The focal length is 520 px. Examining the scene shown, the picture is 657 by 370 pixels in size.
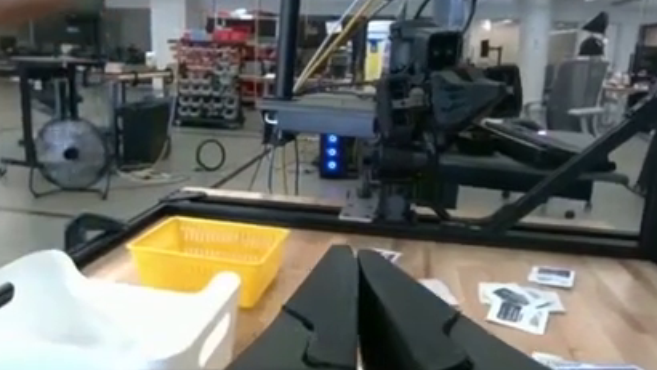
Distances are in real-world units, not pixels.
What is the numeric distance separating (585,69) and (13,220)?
150.37 inches

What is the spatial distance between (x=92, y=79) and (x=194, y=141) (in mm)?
945

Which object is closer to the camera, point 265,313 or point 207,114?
point 265,313

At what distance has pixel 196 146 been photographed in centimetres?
428.7

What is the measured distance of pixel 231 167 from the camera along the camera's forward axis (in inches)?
150.53

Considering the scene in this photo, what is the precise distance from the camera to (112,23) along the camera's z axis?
4.36m

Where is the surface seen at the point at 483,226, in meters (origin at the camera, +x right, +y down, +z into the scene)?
(0.220, 0.059, 0.751)

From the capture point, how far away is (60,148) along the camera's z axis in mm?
3654

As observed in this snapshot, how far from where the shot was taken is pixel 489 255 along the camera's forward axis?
0.69 metres

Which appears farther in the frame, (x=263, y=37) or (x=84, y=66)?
(x=263, y=37)

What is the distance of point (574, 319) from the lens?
0.55 m

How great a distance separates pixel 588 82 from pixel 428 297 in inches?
159.40

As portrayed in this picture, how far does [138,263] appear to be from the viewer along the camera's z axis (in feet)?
1.72

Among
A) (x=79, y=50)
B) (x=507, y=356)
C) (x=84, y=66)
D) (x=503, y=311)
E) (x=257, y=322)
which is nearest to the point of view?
(x=507, y=356)

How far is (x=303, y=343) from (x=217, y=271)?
0.46m

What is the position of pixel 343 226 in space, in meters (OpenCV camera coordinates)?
(0.021, 0.059, 0.742)

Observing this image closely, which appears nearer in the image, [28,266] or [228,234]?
[28,266]

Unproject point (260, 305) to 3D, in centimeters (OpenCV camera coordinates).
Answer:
(-7.0, 12.2, 52.9)

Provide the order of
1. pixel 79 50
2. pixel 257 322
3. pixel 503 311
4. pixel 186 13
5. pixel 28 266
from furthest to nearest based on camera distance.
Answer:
pixel 186 13, pixel 79 50, pixel 503 311, pixel 257 322, pixel 28 266

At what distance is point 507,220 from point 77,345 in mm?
570

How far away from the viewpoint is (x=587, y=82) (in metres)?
3.64

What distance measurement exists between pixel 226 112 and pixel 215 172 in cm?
92.3

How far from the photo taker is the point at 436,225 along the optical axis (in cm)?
74.8
